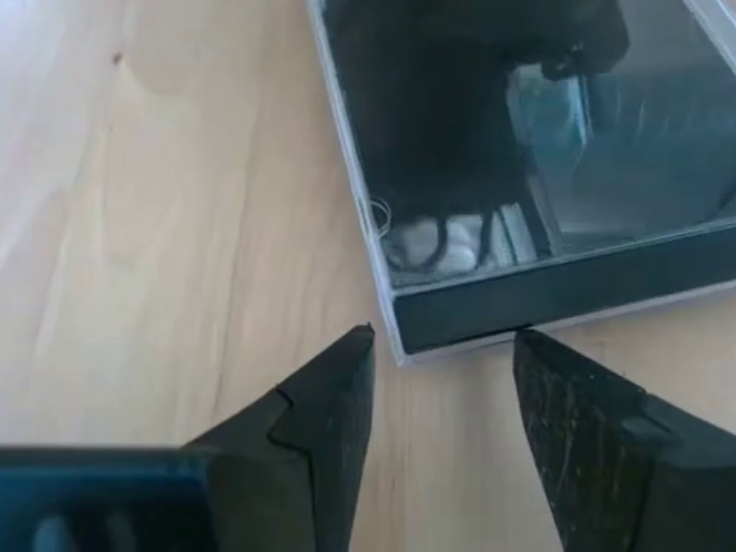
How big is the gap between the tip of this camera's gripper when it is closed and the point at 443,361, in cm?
1.7

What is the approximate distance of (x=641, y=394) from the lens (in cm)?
7.2

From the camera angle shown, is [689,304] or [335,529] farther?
[689,304]

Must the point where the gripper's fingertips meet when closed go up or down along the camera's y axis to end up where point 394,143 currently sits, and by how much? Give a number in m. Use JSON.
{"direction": "up", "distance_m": 0.054}

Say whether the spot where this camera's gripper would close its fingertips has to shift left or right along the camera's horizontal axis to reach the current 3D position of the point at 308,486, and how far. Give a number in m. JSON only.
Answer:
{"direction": "left", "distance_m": 0.024}

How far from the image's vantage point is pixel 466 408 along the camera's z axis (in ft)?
0.397

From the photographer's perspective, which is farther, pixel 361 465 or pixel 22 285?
pixel 22 285

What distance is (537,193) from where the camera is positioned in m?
0.128

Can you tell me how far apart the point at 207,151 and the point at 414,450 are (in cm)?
10.0

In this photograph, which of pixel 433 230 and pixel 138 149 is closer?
pixel 433 230

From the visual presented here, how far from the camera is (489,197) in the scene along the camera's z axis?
12.8 cm

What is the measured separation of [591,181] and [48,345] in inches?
5.72

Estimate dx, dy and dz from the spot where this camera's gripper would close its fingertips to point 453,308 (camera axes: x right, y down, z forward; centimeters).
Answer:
(0.2, -1.0, 0.8)

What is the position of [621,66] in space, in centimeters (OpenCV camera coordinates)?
(7.6, -6.3, 14.2)

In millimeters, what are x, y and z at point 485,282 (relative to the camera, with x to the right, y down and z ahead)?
(29, 2, 119)

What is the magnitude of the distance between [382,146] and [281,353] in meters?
0.061

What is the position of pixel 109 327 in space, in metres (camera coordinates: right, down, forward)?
(-0.065, 0.013, 0.129)

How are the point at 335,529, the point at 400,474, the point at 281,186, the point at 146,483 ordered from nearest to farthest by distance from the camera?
1. the point at 146,483
2. the point at 335,529
3. the point at 400,474
4. the point at 281,186

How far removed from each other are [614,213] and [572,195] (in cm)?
1.1

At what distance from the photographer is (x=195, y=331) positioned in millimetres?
128

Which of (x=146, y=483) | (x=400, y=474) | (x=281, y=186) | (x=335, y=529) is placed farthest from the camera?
(x=281, y=186)

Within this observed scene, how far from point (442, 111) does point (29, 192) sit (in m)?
0.117

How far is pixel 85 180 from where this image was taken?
14.3 cm

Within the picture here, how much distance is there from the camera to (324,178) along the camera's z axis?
14.2 centimetres

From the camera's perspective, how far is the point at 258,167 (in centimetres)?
14.4

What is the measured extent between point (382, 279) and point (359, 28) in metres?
0.084

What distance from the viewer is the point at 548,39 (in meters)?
0.147
